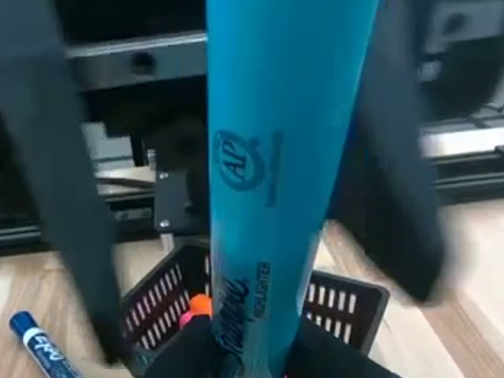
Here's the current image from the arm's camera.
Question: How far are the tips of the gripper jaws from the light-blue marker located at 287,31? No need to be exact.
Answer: 3 inches.

